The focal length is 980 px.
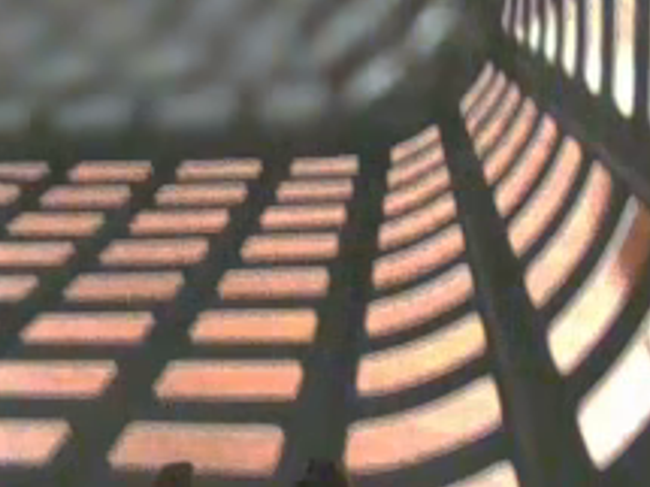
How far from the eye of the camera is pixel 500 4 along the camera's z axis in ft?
1.001

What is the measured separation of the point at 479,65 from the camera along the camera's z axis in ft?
1.031

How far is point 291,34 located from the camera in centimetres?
32.0

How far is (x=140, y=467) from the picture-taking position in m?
0.163
